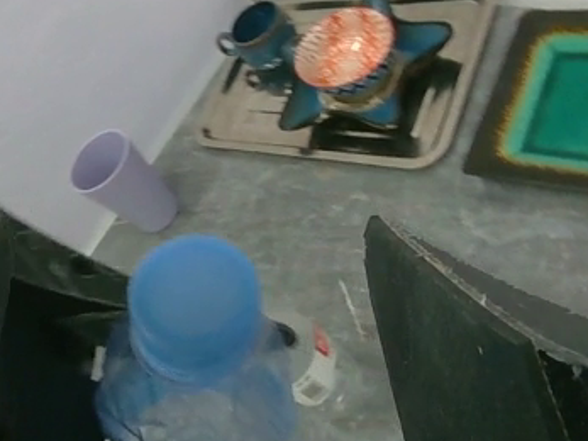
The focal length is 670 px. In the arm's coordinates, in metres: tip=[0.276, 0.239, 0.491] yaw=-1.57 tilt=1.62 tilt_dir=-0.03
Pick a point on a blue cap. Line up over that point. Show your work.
Blue cap: pixel (194, 289)
Going straight down, the gripper lands at: (240, 279)
Error right in the picture: about -0.011 m
Error up in the picture: about -0.001 m
Picture right, in the arm's axes = (cos(yaw), sin(yaw)) = (cos(-1.57), sin(-1.57)) = (0.001, -1.000)
Picture up, in the arm's axes = (-sin(yaw), cos(yaw)) = (1.000, 0.001)
Move = error right * picture right + error up * picture up = -0.011 * (0.001, -1.000) + (-0.001) * (1.000, 0.001) = (-0.001, 0.011) m
Target = tip + move = (0.276, 0.239) + (-0.001, 0.011) = (0.275, 0.250) m
Distance to move = sqrt((-0.001)^2 + 0.011^2) = 0.011 m
Lined up already (within 0.02 m)? 0.011 < 0.02, so yes
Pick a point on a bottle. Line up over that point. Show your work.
Bottle: pixel (194, 390)
Going straight down, the gripper lands at: (240, 279)
Error right in the picture: about -0.029 m
Error up in the picture: about -0.013 m
Picture right, in the arm's axes = (cos(yaw), sin(yaw)) = (cos(-1.57), sin(-1.57)) = (0.001, -1.000)
Picture up, in the arm's axes = (-sin(yaw), cos(yaw)) = (1.000, 0.001)
Move = error right * picture right + error up * picture up = -0.029 * (0.001, -1.000) + (-0.013) * (1.000, 0.001) = (-0.013, 0.029) m
Target = tip + move = (0.276, 0.239) + (-0.013, 0.029) = (0.263, 0.268) m
Distance to move = sqrt((-0.013)^2 + 0.029^2) = 0.032 m
Lined up already (within 0.02 m)? 0.032 >= 0.02, so no
